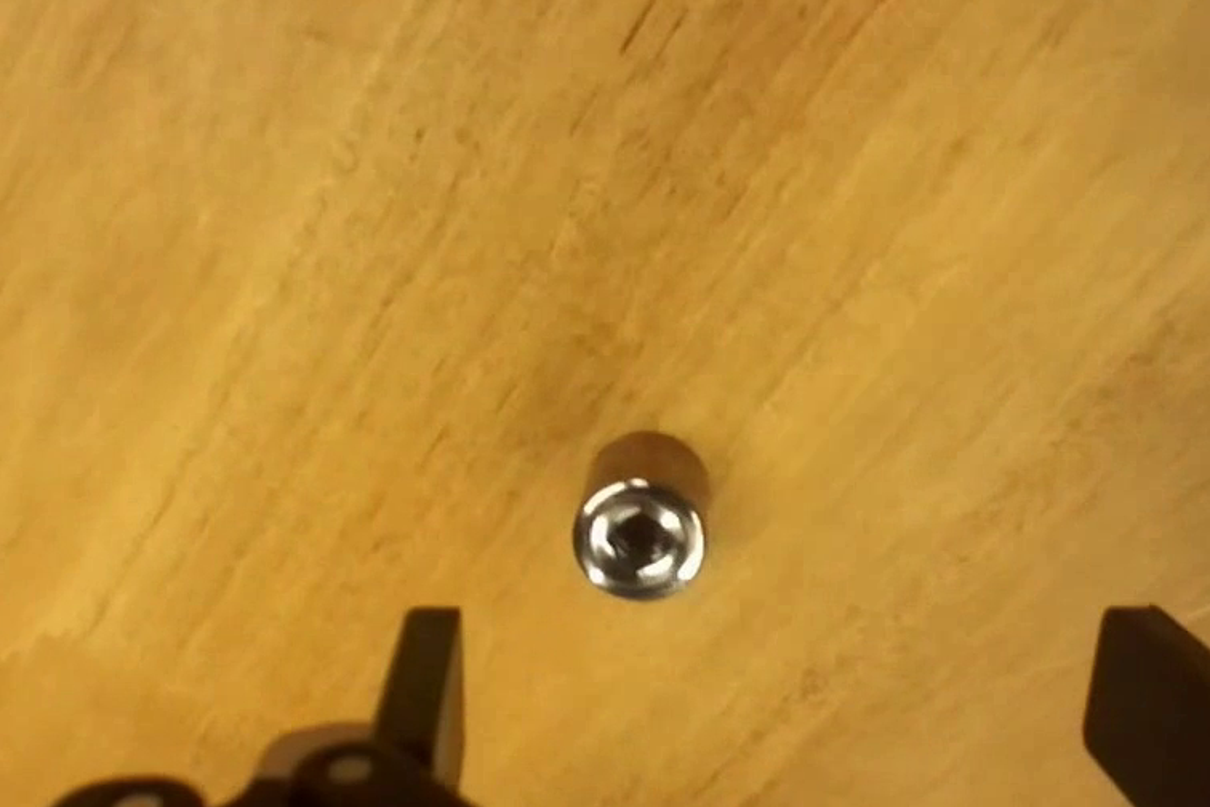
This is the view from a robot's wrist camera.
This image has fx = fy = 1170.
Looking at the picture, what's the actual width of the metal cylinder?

Probably around 2.4 centimetres.

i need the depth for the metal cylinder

Roughly 23.0 centimetres.

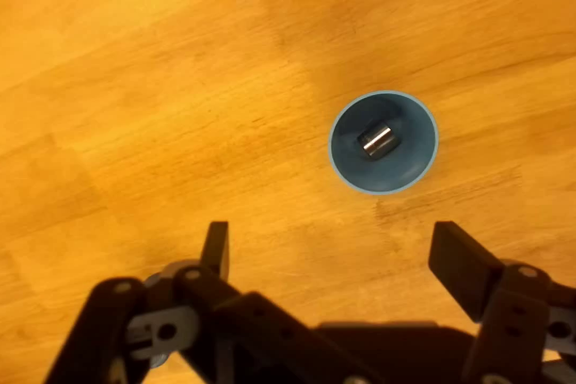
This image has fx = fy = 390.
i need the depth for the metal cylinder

Roughly 35.1 centimetres.

